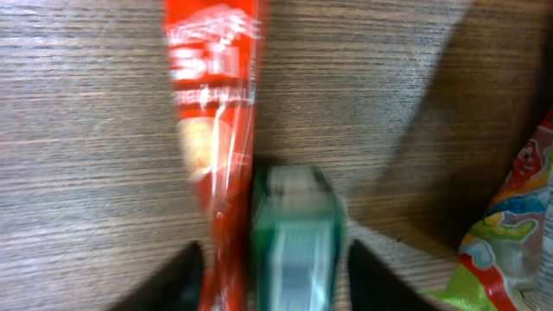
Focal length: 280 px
> gripper to the red packet at (213,27): go left or go right?
Looks like left.
> Tell me how to nudge the arm so it's aiming right at the green packet at (298,207). I need it in cm.
The move is 0.7 centimetres to the right and 2.0 centimetres up.
> Is moving up or moving down in the wrist cam view what aims the gripper at the red packet at (213,27)?
Up from the camera's view.
